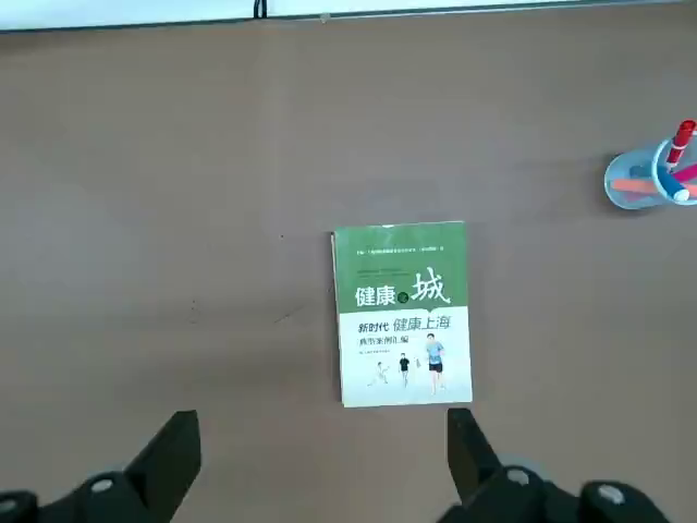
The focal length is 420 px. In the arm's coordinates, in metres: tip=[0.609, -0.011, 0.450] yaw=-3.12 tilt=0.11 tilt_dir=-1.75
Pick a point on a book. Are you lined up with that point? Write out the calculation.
Book: pixel (400, 275)
Spot straight below the gripper: (338, 302)
Gap right in the image ≈ 0.082 m
Gap up in the image ≈ 0.034 m
Image right, in the arm's axes = (cos(yaw), sin(yaw)) = (cos(-3.12), sin(-3.12)) = (-1.000, -0.022)
Image up, in the arm's axes = (-sin(yaw), cos(yaw)) = (0.022, -1.000)
Move = gap right · image right + gap up · image up = 0.082 · (-1.000, -0.022) + 0.034 · (0.022, -1.000) = (-0.081, -0.036) m
Target = tip + move = (0.609, -0.011) + (-0.081, -0.036) = (0.528, -0.047) m
Length of the move = √((-0.081)² + (-0.036)²) = 0.089 m
Lined up (within 0.02 m)? 0.089 ≥ 0.02, so no
